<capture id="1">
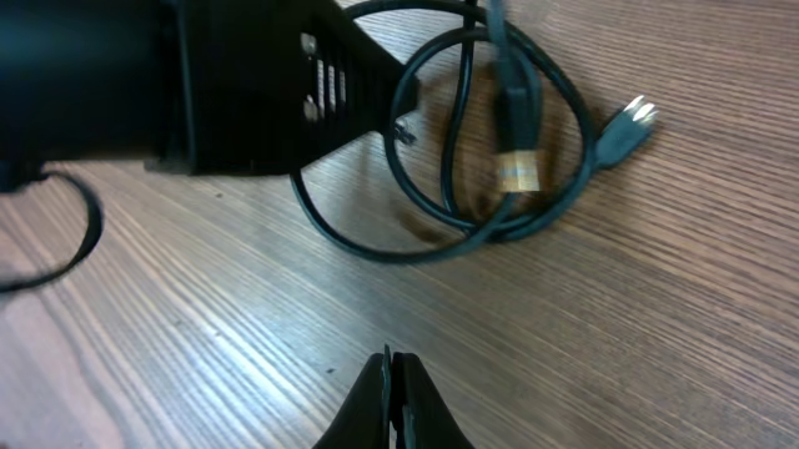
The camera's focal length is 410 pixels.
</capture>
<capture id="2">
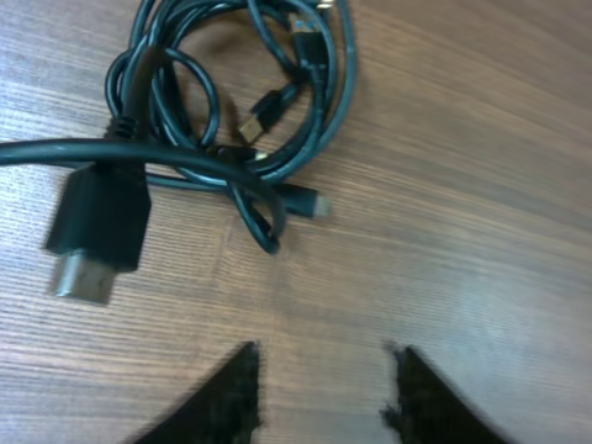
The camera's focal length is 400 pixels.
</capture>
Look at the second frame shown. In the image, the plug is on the left.
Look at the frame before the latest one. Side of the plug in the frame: right.
